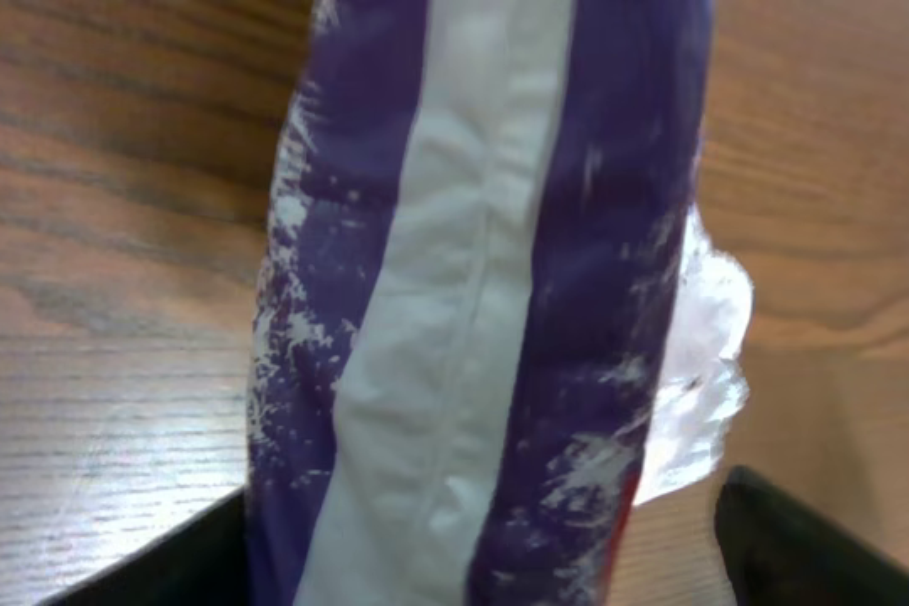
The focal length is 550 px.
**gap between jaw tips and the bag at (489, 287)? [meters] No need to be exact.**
Roughly 0.05 m.

